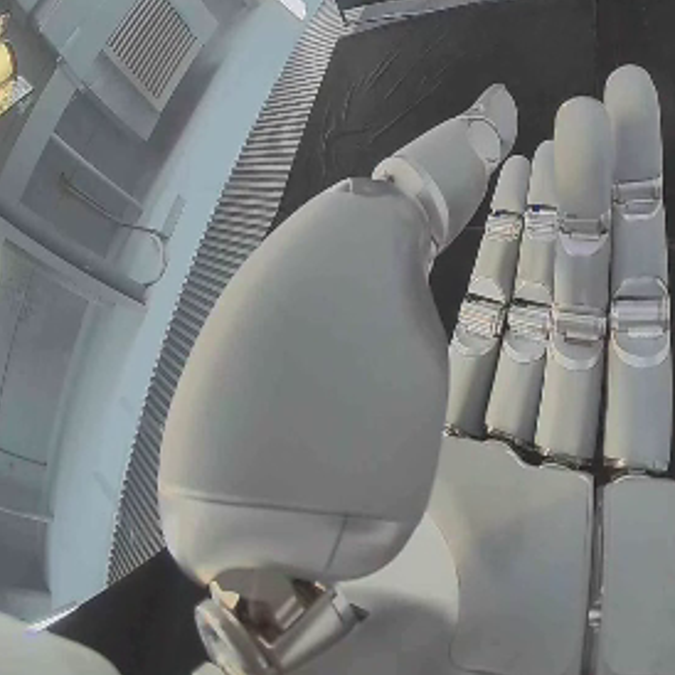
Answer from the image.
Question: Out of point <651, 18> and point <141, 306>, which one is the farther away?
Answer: The farther one is point <141, 306>.

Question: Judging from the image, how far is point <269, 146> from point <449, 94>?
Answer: About 0.70 m apart.

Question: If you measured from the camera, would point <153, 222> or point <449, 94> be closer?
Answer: point <449, 94>

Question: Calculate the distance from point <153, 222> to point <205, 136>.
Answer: Straight line: 0.41 m.

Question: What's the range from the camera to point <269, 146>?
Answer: That's 1.19 m.

